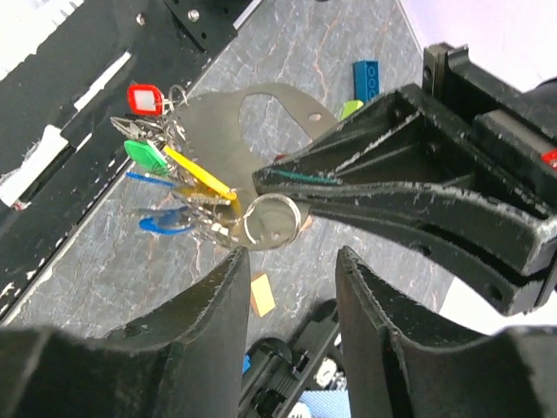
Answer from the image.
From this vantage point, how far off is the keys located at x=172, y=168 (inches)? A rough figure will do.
Seen from the camera, the keys located at x=172, y=168 lies at a depth of 8 in.
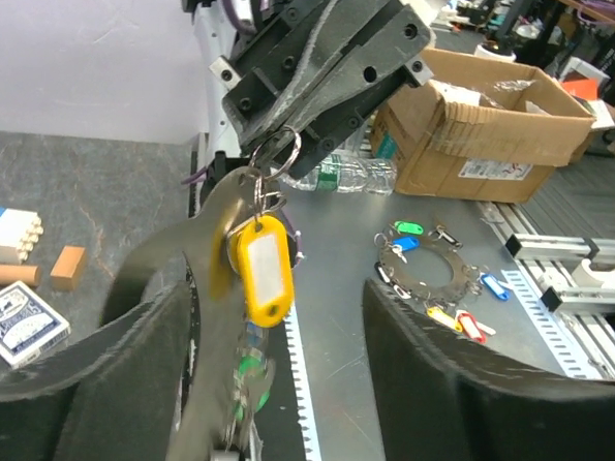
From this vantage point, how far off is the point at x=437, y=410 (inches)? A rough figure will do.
Seen from the camera, the point at x=437, y=410 lies at a depth of 3 in.
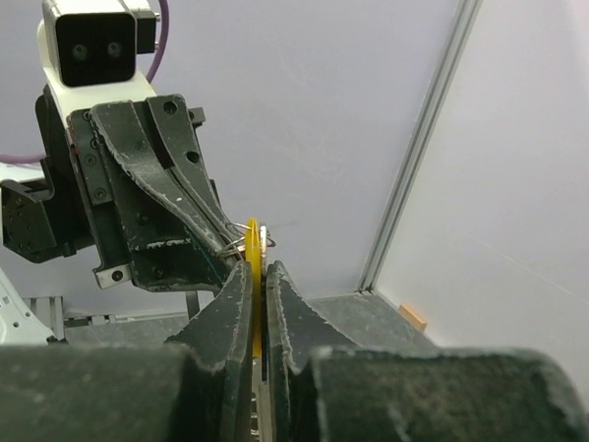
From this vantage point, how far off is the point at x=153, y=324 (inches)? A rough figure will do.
Seen from the camera, the point at x=153, y=324 lies at a depth of 29 in.
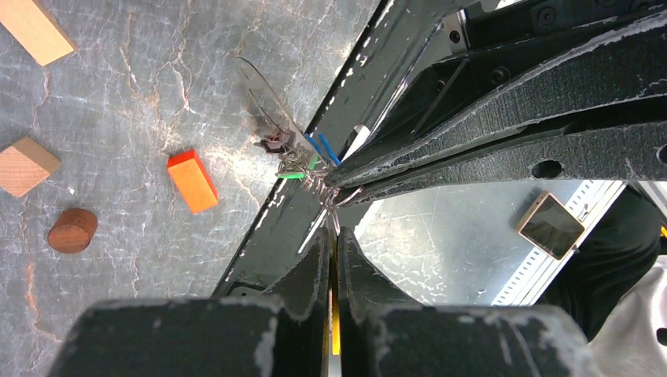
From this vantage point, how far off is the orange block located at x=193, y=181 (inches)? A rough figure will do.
Seen from the camera, the orange block located at x=193, y=181 lies at a depth of 12 in.
